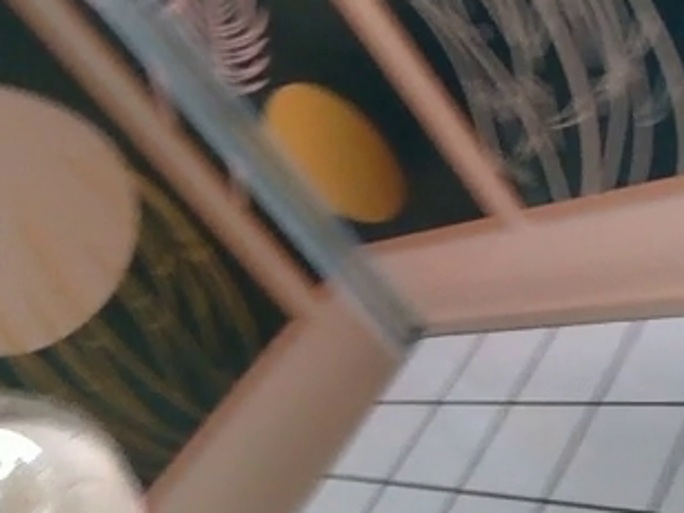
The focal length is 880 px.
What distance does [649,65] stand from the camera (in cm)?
62.9

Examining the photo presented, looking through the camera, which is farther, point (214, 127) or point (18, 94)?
point (214, 127)

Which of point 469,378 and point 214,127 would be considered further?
point 214,127

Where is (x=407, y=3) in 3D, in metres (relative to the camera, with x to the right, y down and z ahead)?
(0.055, -0.207, 0.727)

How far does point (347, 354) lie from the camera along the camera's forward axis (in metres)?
1.037

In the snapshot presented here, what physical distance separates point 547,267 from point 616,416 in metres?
0.206

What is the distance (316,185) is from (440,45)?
297 mm

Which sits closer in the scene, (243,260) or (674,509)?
(674,509)

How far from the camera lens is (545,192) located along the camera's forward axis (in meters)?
0.785

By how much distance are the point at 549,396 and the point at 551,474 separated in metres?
0.096

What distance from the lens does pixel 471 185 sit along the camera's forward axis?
2.752ft

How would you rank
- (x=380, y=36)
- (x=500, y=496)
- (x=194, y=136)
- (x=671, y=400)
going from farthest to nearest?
(x=194, y=136), (x=380, y=36), (x=500, y=496), (x=671, y=400)

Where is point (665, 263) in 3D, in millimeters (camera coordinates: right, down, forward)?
(286, 6, 756)

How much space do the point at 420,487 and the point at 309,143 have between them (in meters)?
0.380

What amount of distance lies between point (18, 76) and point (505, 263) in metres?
0.505

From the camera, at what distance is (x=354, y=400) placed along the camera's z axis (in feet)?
3.371

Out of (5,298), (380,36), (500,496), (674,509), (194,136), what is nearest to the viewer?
(674,509)

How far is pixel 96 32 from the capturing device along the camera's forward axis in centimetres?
91.5

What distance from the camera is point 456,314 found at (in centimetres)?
100.0

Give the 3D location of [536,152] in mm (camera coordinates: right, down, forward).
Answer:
(170, -91, 758)

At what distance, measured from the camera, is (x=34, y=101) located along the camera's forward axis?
874mm

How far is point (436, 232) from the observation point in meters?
0.924

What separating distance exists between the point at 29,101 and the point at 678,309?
24.94 inches
